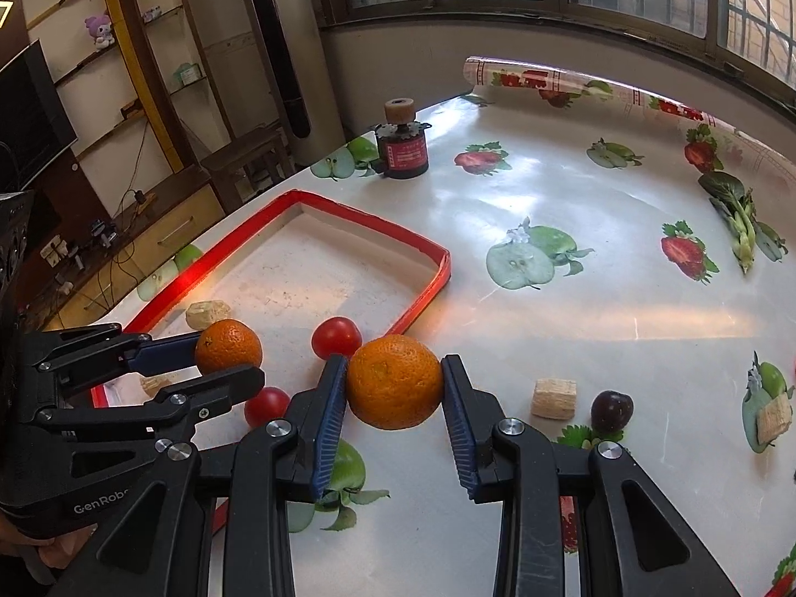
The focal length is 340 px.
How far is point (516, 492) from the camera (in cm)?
5.4
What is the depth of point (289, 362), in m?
0.238
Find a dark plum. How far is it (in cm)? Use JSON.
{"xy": [613, 407], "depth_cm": 15.6}
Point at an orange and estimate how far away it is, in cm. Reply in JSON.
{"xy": [393, 375], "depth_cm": 10.5}
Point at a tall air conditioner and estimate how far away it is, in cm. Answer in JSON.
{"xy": [280, 48], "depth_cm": 144.3}
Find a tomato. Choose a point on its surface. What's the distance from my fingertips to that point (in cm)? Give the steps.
Where the fingertips would meet: pixel (394, 369), depth ≈ 12.9 cm
Tomato: pixel (338, 335), depth ≈ 21.9 cm
Forward = object depth - fingertip depth = 21.9 - 12.9 = 9.0 cm
Right of the fingertips ≈ -3.6 cm
Down from the fingertips ≈ 0.2 cm
Straight-line distance = √(forward² + right² + down²) = √(9.0² + (-3.6)² + 0.2²) = 9.7 cm
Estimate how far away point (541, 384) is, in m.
0.178
